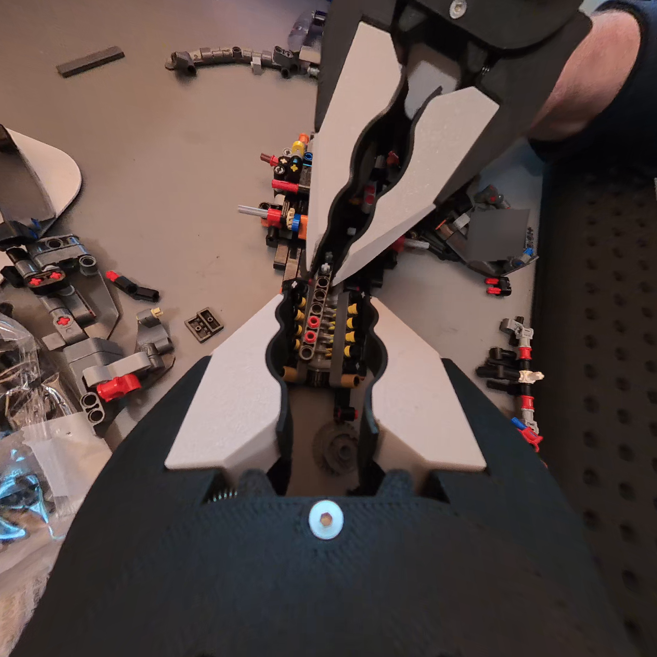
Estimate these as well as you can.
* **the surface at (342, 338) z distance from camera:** 14.7cm
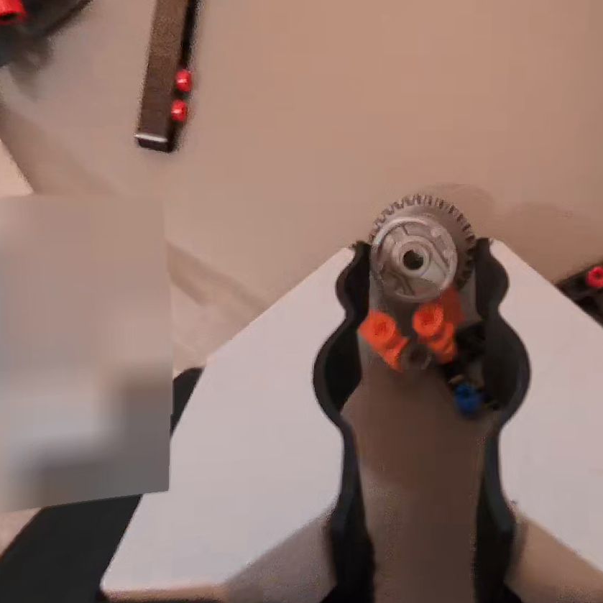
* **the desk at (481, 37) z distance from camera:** 15.7cm
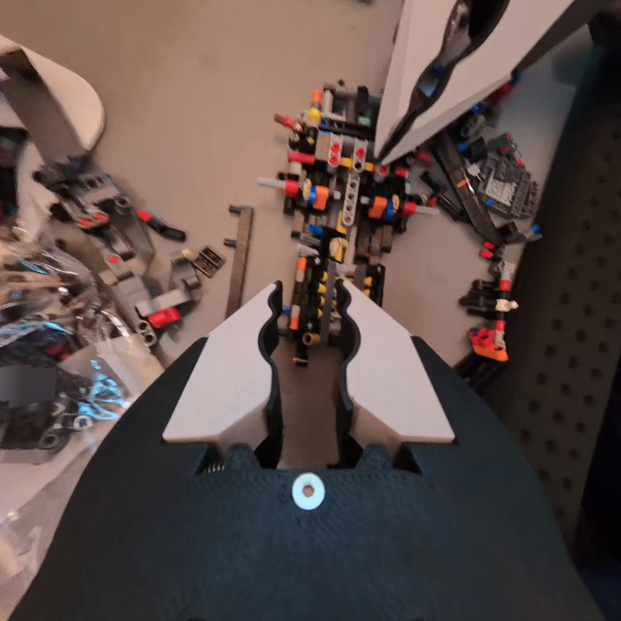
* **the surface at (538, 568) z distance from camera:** 4.3cm
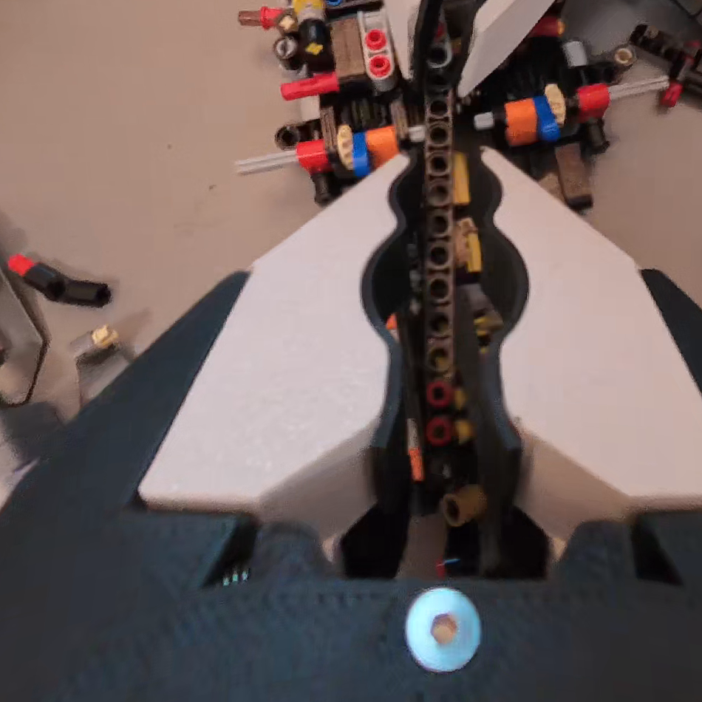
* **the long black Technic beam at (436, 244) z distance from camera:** 13.6cm
